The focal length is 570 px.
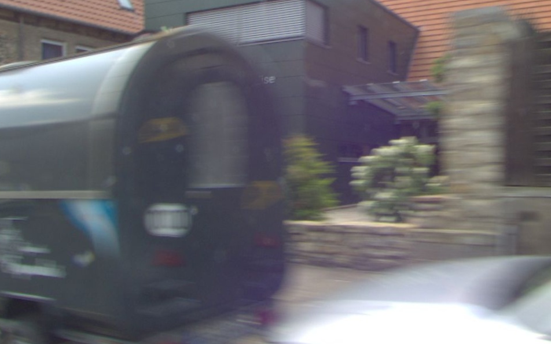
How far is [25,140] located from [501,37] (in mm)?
4950

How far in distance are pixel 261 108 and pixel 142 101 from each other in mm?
1069

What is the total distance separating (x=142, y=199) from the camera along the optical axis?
3.47 meters

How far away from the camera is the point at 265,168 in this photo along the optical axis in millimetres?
4341

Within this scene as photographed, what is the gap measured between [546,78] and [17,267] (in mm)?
5313

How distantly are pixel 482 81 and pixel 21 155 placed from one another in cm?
475

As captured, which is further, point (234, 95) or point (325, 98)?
point (325, 98)

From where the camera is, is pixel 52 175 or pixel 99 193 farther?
pixel 52 175

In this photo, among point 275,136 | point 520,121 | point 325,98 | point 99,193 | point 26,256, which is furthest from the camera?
point 325,98

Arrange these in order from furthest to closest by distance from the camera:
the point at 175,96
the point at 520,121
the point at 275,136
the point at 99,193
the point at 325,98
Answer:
the point at 325,98 > the point at 520,121 > the point at 275,136 > the point at 175,96 > the point at 99,193

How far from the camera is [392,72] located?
2276 centimetres

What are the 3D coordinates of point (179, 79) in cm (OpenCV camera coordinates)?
(-58, -55, 369)

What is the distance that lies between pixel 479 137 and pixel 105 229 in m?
4.47

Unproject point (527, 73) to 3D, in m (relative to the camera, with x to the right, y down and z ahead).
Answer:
(2.85, -1.08, 6.08)

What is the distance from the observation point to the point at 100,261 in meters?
3.46

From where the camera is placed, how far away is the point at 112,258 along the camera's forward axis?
3.36 m

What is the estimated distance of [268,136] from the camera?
437cm

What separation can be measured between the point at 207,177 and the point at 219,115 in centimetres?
43

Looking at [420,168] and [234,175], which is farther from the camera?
[420,168]

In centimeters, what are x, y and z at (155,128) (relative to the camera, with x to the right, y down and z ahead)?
(-70, -25, 356)

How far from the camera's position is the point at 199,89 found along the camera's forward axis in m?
3.82

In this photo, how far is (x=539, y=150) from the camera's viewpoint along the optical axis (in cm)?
601

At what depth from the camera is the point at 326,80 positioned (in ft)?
58.3
